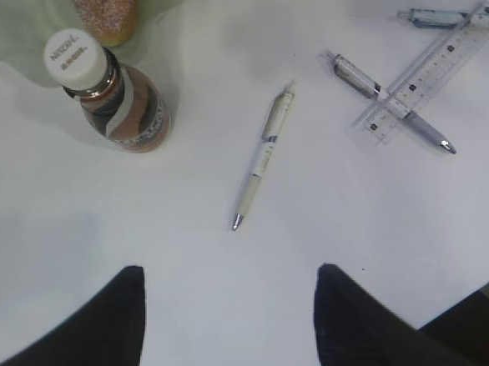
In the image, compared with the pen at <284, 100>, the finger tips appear lower.
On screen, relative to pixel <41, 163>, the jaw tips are lower.
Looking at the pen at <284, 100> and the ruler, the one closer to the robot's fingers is the pen.
